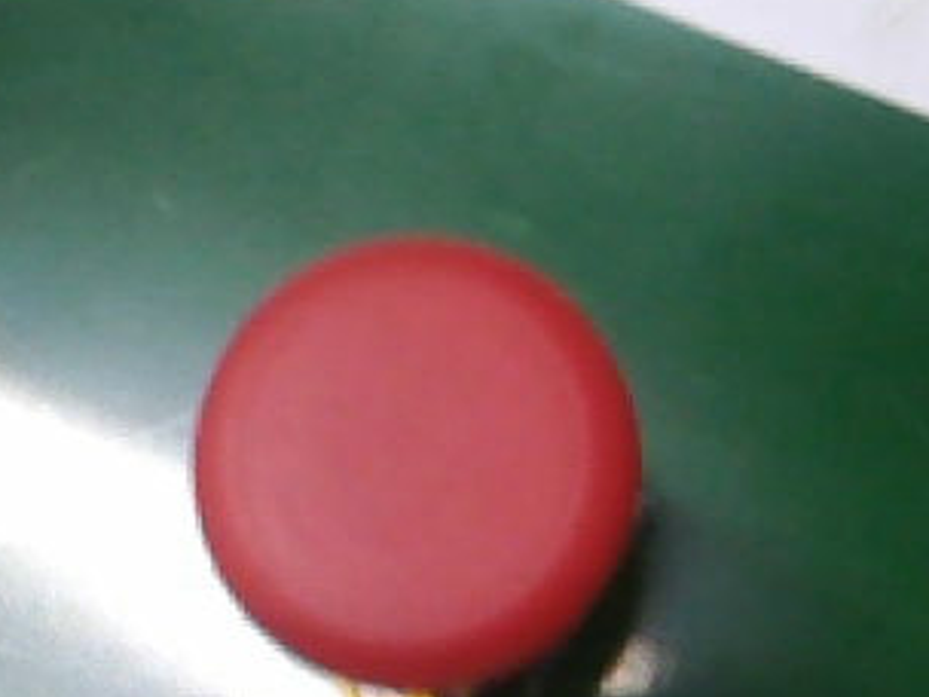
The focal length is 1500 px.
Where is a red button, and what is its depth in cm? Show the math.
Location: (417, 438)
Edges: (418, 239), (418, 689)
Apparent size = 689 - 239 = 450 px
Actual size: about 3.6 cm
Distance from the camera = focal length * actual size / apparent size = 1500 * 3.6 / 450 = 12.0 cm
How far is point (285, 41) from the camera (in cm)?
21.5
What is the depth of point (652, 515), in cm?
20.1
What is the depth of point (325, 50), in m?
0.215
